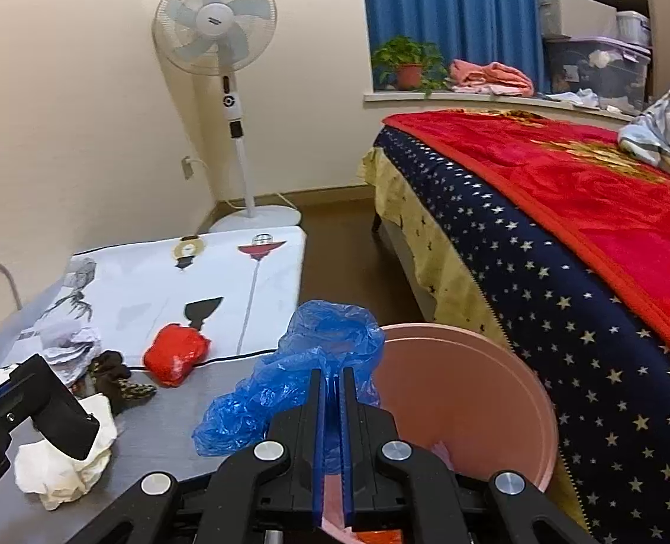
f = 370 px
distance between the round pink plastic bin at (521, 378) and the star-patterned bed at (627, 408)	5.8 inches.
the point at (144, 109) or the round pink plastic bin at (521, 378) farther away	The point at (144, 109).
line length the point at (112, 261) to the point at (211, 208)	40.7 inches.
closer one (the point at (482, 202), the star-patterned bed at (627, 408))	The star-patterned bed at (627, 408).
the point at (595, 529) vs the point at (211, 208) farther	The point at (211, 208).
depth at the point at (559, 91)	72.6 inches.
camera depth of the point at (112, 261)	23.3 inches.
